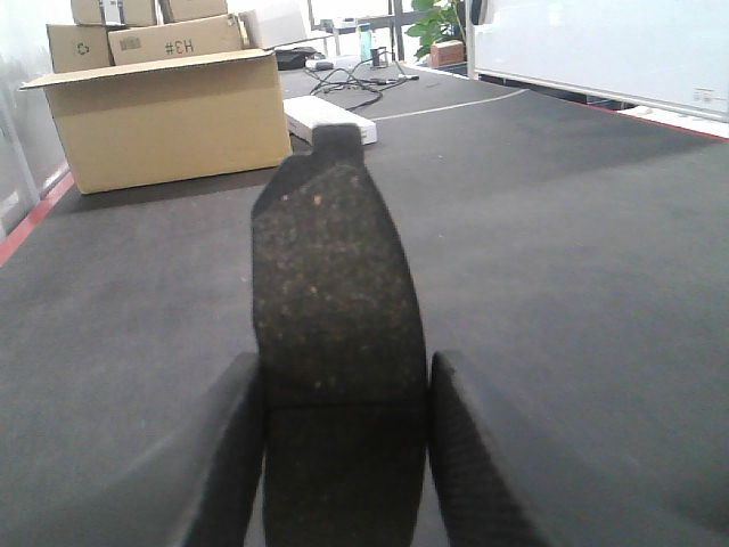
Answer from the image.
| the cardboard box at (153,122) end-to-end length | 43 cm |
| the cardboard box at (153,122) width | 25 cm |
